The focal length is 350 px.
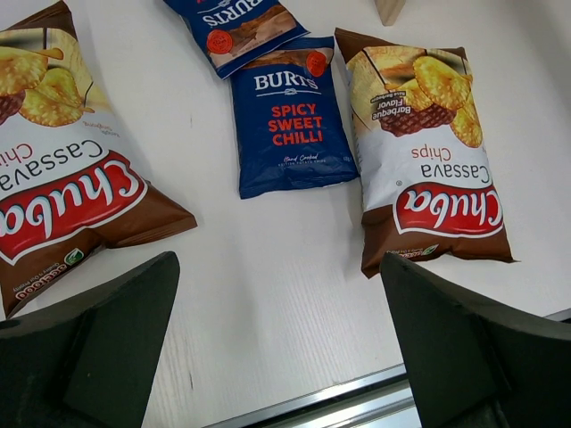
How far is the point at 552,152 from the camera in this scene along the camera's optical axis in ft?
1.497

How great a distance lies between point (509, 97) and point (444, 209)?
257mm

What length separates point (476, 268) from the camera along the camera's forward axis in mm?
399

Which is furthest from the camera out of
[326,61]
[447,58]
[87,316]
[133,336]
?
[326,61]

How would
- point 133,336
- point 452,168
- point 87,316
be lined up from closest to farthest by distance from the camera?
point 87,316 < point 133,336 < point 452,168

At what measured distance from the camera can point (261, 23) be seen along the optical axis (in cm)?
41.8

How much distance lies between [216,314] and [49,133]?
0.730 ft

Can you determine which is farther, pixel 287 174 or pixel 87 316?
pixel 287 174

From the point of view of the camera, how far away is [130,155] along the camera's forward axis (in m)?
0.345

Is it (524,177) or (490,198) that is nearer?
(490,198)

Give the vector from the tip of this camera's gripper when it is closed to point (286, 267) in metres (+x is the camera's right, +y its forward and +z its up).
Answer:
(0.002, 0.222, -0.035)

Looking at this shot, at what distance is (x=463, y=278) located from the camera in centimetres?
39.4

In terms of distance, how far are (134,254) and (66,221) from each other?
0.259ft

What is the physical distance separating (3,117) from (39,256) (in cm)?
12.2

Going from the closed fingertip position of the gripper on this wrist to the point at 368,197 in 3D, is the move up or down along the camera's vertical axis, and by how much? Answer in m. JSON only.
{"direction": "up", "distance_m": 0.040}

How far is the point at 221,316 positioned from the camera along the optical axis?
1.149 feet

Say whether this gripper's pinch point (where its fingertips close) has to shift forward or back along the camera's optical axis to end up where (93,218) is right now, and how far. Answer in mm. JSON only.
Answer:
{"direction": "forward", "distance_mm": 146}

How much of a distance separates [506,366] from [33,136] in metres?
0.355

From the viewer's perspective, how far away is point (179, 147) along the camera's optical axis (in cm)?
39.0

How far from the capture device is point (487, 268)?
1.315ft

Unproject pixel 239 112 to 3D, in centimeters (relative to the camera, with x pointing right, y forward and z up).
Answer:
(-5.4, 39.4, 11.9)

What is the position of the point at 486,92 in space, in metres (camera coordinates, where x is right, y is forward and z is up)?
(0.272, 0.468, 0.170)

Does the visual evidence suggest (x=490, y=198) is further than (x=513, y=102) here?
No

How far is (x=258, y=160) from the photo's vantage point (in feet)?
1.241

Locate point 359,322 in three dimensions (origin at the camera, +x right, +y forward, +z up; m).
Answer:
(0.077, 0.366, -0.111)

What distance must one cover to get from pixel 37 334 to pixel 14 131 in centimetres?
30.4

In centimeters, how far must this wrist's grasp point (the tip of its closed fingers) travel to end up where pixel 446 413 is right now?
8.0
